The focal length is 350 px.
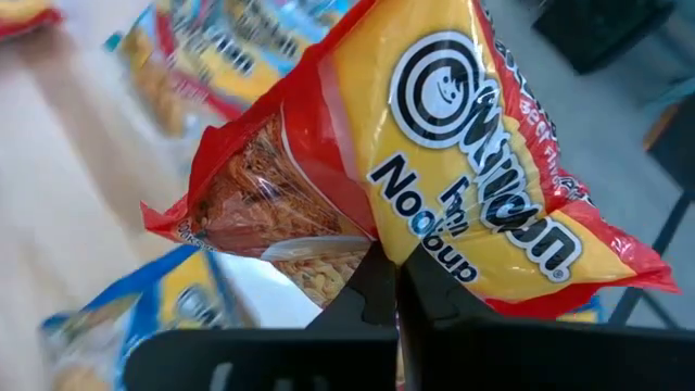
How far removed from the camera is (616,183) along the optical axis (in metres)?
1.672

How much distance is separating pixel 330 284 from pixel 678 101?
3.048 meters

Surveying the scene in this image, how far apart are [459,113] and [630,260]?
79 millimetres

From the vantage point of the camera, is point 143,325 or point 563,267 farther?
point 143,325

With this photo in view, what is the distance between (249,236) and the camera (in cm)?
11.1

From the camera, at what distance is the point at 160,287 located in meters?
0.211

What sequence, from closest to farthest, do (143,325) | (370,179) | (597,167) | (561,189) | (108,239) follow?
(370,179) < (561,189) < (143,325) < (108,239) < (597,167)

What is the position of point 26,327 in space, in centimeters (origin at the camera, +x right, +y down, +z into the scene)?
(-20.6, 8.3, 21.9)

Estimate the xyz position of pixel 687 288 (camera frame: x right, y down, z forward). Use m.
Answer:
(1.504, 0.406, 1.536)

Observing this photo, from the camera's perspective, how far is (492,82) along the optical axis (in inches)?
3.45

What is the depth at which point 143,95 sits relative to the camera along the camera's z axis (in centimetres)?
27.3

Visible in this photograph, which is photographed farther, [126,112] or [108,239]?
[126,112]

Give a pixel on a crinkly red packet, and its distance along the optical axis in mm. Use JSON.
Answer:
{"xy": [436, 186], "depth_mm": 92}

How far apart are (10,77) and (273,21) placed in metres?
0.216

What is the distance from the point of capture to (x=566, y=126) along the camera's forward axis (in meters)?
1.720

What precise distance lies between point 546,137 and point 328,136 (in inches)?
2.58

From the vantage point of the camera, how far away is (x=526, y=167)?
0.102 metres

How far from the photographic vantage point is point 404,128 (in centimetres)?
8.6
